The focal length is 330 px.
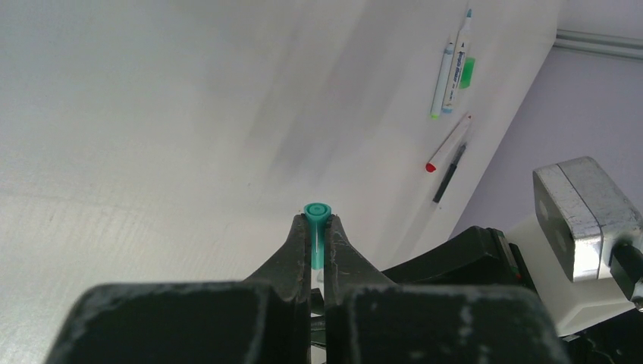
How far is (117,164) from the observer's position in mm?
152

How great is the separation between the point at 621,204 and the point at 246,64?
18.1cm

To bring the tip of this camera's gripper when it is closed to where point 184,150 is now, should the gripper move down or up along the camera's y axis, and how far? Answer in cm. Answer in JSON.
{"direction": "up", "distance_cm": 3.5}

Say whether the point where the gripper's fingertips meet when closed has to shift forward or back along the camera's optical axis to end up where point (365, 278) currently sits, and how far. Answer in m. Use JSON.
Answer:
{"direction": "back", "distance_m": 0.069}

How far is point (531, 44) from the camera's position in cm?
55.7

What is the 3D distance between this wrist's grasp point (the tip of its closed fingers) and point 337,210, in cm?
16.9

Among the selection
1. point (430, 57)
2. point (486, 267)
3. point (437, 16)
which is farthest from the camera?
point (430, 57)

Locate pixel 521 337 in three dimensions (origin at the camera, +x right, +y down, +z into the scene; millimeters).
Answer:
(19, 15, 31)

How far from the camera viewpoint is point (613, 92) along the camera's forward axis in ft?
2.102

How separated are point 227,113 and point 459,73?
0.939 ft

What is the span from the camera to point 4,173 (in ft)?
0.408

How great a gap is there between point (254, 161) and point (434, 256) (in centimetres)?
12.5

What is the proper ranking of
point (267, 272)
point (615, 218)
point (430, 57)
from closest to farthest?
1. point (267, 272)
2. point (615, 218)
3. point (430, 57)

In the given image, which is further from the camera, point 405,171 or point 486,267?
point 405,171

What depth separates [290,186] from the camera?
250 millimetres

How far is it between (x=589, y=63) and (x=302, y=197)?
0.743 metres

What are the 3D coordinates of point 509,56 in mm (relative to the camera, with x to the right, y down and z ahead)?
(288, -195, 497)

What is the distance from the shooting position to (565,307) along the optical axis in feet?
0.473

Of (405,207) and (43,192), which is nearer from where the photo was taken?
(43,192)

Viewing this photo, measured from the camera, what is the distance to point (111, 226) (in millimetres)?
163

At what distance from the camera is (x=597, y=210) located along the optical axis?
0.125 m

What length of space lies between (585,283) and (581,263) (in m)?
0.017

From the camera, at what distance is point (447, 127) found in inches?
17.11

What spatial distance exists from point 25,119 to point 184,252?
0.109 meters

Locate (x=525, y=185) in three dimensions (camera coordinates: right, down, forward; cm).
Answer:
(43.5, 0.5, 69.7)

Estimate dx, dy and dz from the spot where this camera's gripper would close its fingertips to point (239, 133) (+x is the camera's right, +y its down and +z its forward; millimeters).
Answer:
(-49, -47, 46)

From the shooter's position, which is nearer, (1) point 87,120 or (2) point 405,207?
(1) point 87,120
